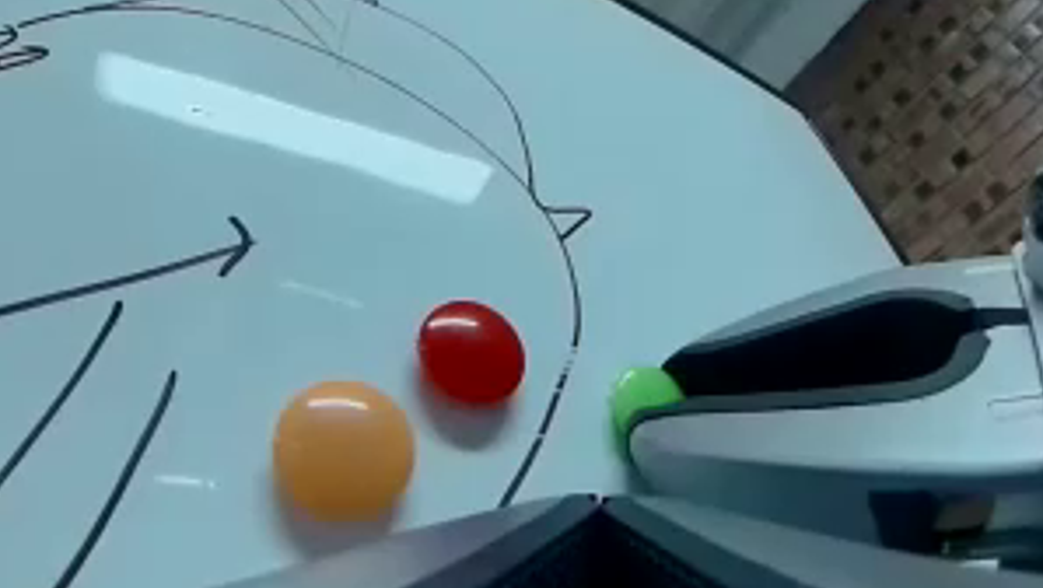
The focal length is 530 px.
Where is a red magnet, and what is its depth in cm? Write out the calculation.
Position in the image: (470, 351)
Edge pixels: (421, 353), (523, 353)
Apparent span = 523 - 421 = 102 px
Actual span: about 2.6 cm
Distance from the camera = focal length * actual span / apparent span = 530 * 2.6 / 102 = 13.5 cm
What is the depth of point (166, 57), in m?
0.134
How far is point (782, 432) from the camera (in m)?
0.110
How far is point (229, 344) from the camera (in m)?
0.101
